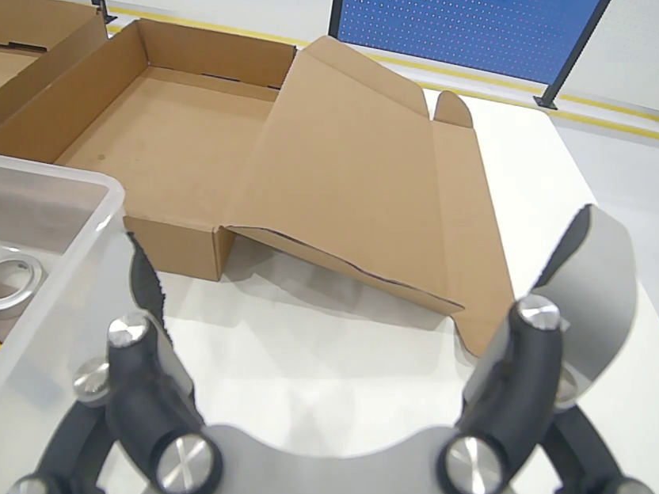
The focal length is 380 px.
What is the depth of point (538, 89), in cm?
249.2
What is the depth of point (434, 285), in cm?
32.9
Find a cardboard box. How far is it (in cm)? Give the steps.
Pixel: (336, 170)
Opposite edges: (34, 98), (495, 220)
Span in pixels = √((495 - 34)² + (220 - 98)²) = 477 px
True span ≈ 47.9 cm
Depth = focal length · true span / span in pixels = 380 · 47.9 / 477 = 38.2 cm
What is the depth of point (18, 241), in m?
0.299
